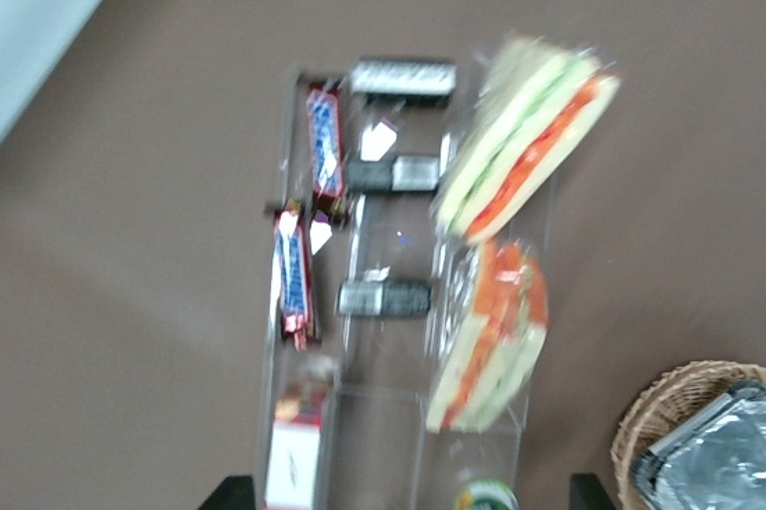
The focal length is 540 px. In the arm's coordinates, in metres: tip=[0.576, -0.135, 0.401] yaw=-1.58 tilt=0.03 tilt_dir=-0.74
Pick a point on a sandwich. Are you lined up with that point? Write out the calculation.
Sandwich: at (548, 93)
Spot straight below the gripper: (435, 307)
Gap right in the image ≈ 0.074 m
Gap up in the image ≈ 0.155 m
Image right, in the arm's axes = (cos(yaw), sin(yaw)) = (cos(-1.58), sin(-1.58)) = (-0.009, -1.000)
Image up, in the arm's axes = (-sin(yaw), cos(yaw)) = (1.000, -0.009)
Move = gap right * image right + gap up * image up = 0.074 * (-0.009, -1.000) + 0.155 * (1.000, -0.009) = (0.154, -0.075) m
Goal = tip + move = (0.576, -0.135) + (0.154, -0.075) = (0.730, -0.210) m
Length of the move = sqrt(0.154^2 + (-0.075)^2) = 0.171 m
Lined up (within 0.02 m)? 0.171 >= 0.02, so no
